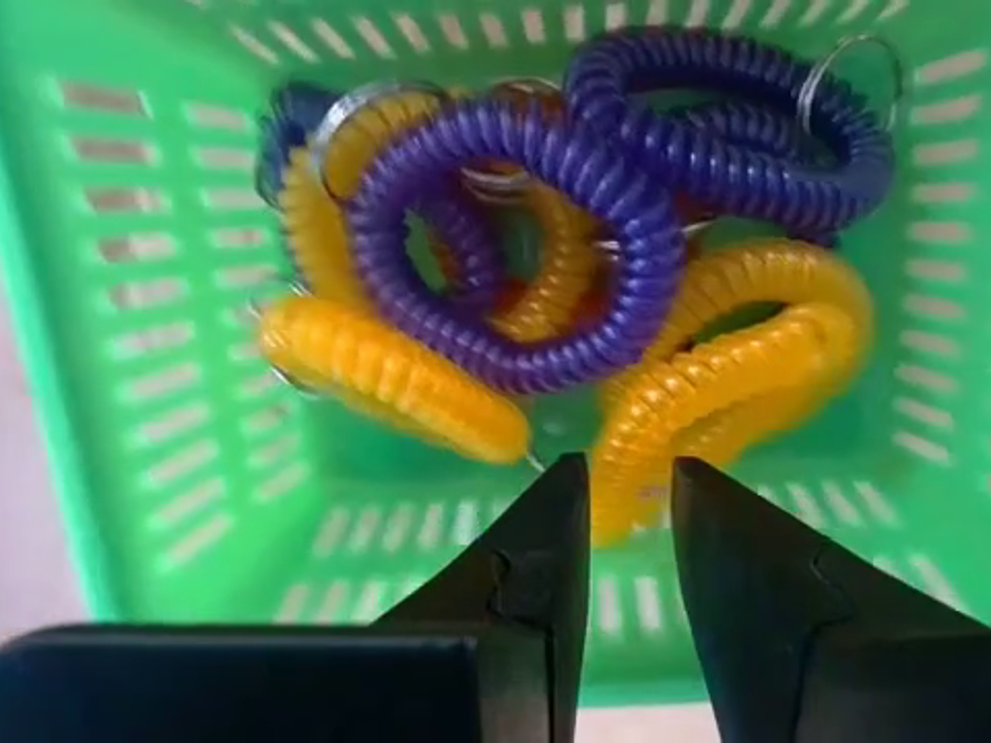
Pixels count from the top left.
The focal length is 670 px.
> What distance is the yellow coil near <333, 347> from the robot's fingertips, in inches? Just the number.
2.0
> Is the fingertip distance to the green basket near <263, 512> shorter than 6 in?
Yes.
